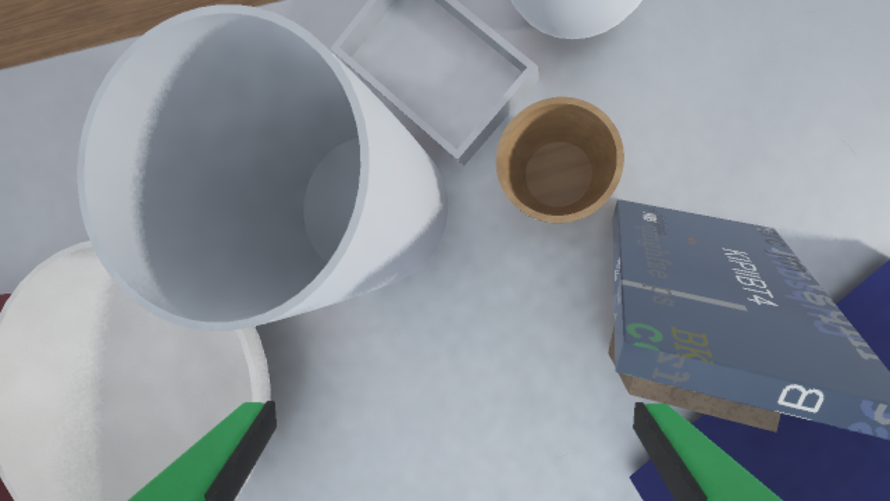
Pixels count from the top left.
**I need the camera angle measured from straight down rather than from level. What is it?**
12 deg

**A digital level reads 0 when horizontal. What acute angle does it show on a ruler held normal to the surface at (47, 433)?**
33 deg

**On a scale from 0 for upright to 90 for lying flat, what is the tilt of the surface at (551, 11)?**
21 deg

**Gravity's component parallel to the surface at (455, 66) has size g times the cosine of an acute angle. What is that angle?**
90 deg

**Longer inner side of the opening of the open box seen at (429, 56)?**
3 in

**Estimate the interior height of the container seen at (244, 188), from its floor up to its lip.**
5 in

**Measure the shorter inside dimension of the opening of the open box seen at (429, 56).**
2 in

